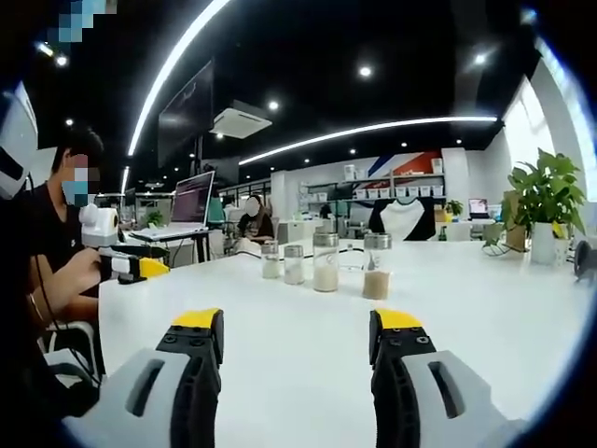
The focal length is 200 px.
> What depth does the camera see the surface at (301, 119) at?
3669mm
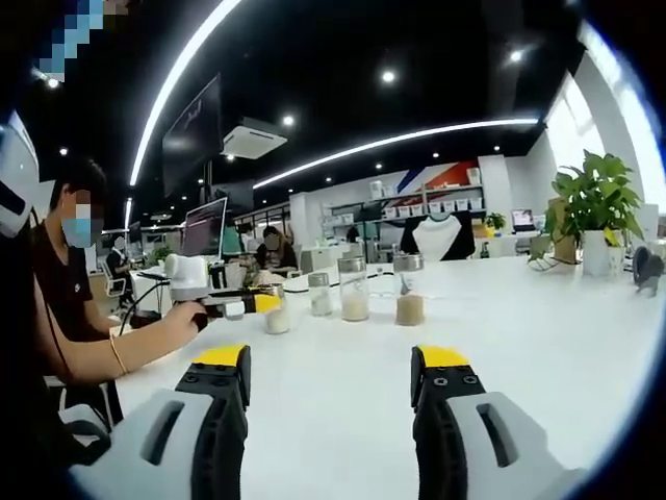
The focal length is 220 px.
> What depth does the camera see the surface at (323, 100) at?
2674mm
